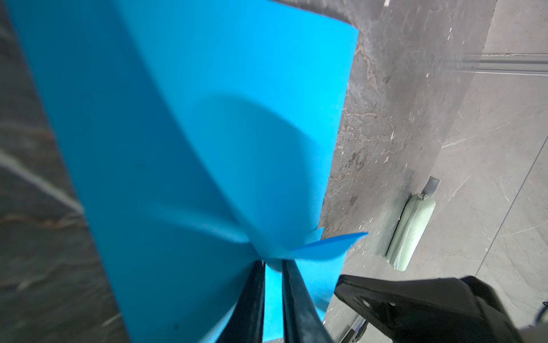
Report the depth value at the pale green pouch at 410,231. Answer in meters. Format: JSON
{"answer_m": 0.409}
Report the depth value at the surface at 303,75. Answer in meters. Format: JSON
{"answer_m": 0.071}
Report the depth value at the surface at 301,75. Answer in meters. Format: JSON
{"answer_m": 0.070}
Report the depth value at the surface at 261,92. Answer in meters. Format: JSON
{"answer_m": 0.062}
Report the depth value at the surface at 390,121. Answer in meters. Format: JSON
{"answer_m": 0.161}
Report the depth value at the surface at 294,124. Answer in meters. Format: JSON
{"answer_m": 0.076}
